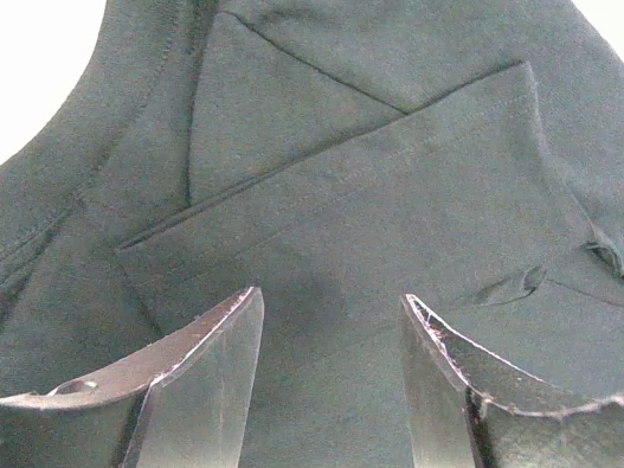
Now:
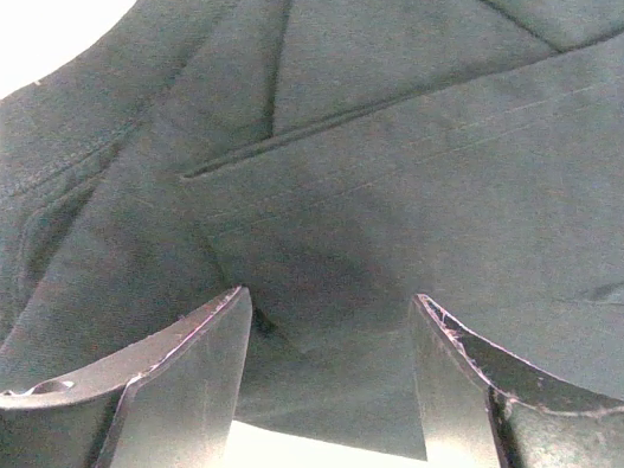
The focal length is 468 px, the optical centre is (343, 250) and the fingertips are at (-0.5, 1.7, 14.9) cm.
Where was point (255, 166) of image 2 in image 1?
[181, 231]
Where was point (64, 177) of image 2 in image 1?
[1, 267]
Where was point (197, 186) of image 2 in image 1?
[131, 256]
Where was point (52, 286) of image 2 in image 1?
out of view
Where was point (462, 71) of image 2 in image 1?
[336, 136]
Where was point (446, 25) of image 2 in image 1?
[317, 103]
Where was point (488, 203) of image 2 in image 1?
[377, 236]
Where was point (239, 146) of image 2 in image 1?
[164, 217]
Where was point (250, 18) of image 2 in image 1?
[160, 114]
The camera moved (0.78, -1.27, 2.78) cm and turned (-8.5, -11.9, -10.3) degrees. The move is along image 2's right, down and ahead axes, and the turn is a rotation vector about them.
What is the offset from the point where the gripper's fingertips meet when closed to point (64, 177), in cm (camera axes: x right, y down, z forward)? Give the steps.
Same point in image 1: (1, 267)
Lens distortion: small
Corrected for the turn = (1, 267) rotated by (8.5, 11.9, 10.3) degrees = (136, 152)
Disparity in x = 136 − 64 = 72 px
Pixels from centre = 136 − 343 = -207 px
Depth = (focal length × move right − pixels from centre × move ahead) / disparity = (468 × 0.78 − (-207) × 2.78) / 72 = (365.04 − (-575.46)) / 72 = 940.5 / 72 = 13.1 cm
Right of the camera = (x − centre x) × depth / focal length = (64 − 343) × 13.1 / 468 = -7.8 cm
Down from the camera = (y − centre y) × depth / focal length = (177 − 250) × 13.1 / 468 = -2.0 cm
Offset = (right, down, depth) − fingertips = (-7.8, -2.0, 13.1) − (-0.5, 1.7, 14.9) = (-7.3, -3.7, -1.8) cm
Would closing now pinch that exact spot? no
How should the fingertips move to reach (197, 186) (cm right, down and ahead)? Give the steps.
Same point in image 1: (131, 256)
Lens distortion: small
Corrected for the turn = (131, 256) rotated by (8.5, 11.9, 10.3) degrees = (245, 161)
Disparity in x = 245 − 197 = 48 px
Pixels from centre = 245 − 343 = -98 px
Depth = (focal length × move right − pixels from centre × move ahead) / disparity = (468 × 0.78 − (-98) × 2.78) / 48 = (365.04 − (-272.44)) / 48 = 637.48 / 48 = 13.3 cm
Right of the camera = (x − centre x) × depth / focal length = (197 − 343) × 13.3 / 468 = -4.1 cm
Down from the camera = (y − centre y) × depth / focal length = (186 − 250) × 13.3 / 468 = -1.8 cm
Offset = (right, down, depth) − fingertips = (-4.1, -1.8, 13.3) − (-0.5, 1.7, 14.9) = (-3.6, -3.5, -1.6) cm
Would closing now pinch that exact spot? no
